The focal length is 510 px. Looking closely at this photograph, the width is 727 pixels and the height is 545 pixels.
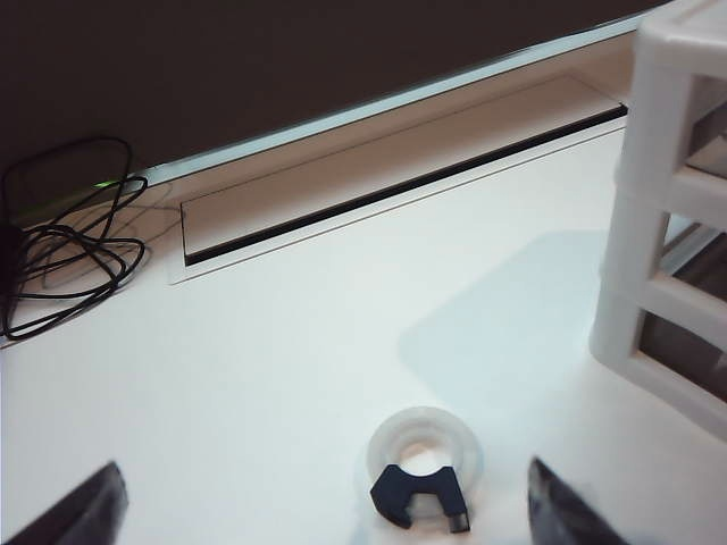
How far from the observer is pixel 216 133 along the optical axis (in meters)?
0.451

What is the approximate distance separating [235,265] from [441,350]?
0.166m

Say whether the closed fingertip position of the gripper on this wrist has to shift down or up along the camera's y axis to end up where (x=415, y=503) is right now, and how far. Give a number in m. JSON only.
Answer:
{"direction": "down", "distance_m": 0.055}

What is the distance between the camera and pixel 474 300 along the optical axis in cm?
30.4

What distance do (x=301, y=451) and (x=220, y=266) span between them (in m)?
0.166

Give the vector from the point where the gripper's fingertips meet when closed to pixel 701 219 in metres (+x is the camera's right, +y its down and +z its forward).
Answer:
(0.120, -0.056, 0.081)

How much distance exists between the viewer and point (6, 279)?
38.0cm

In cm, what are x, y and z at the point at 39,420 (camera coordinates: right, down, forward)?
(-18.7, 8.2, 29.0)

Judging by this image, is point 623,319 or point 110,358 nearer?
point 623,319

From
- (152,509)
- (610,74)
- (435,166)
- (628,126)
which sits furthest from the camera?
(610,74)

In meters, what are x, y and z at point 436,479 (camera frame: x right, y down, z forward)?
(0.026, 0.084, 0.211)

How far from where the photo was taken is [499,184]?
38.5 centimetres

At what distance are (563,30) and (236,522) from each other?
1.660 ft

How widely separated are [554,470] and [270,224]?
26.4cm

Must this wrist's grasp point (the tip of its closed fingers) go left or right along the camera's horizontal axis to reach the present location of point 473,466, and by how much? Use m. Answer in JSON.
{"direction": "right", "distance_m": 0.053}

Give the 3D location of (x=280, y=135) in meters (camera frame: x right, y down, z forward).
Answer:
(-0.088, -0.131, 0.487)

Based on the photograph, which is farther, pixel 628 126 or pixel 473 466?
pixel 473 466

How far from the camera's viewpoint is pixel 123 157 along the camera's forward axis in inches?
17.16

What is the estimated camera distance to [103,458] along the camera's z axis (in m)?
0.265

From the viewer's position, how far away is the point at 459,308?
0.301 meters

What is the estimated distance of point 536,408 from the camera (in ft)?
0.807

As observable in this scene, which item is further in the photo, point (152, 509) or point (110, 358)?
point (110, 358)

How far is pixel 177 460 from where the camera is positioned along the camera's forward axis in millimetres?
258

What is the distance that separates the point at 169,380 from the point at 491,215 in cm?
23.3

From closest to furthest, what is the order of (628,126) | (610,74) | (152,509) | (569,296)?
(628,126) < (152,509) < (569,296) < (610,74)

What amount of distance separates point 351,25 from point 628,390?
34.7 cm

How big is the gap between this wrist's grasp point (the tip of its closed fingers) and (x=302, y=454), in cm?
16.3
